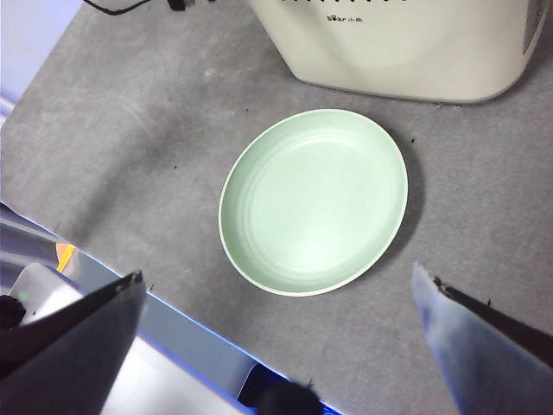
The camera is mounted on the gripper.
What distance separates pixel (219, 259) from pixel (487, 76)? Use meters. Reply in plain English. -> roughly 0.309 m
What distance separates pixel (455, 98) from pixel (214, 215)? Use meters. Reply in plain English. -> roughly 0.277 m
What distance separates pixel (409, 92) from pixel (32, 347)? Use meters. Reply in plain English. -> roughly 0.366 m
Checking: how far is pixel (95, 95) from my camera right now? Use meters. Reply in plain English. -> 0.651 m, roughly.
Depth of pixel (487, 76) from the viewer? Use meters. Reply in plain English. -> Estimated at 0.321 m.
How far away from the viewer does pixel (219, 259) sit? Use meters. Reply in plain English. -> About 0.427 m.
Estimate depth: pixel (214, 215). Use meters. Reply in plain English. -> Roughly 0.452 m from the viewpoint.
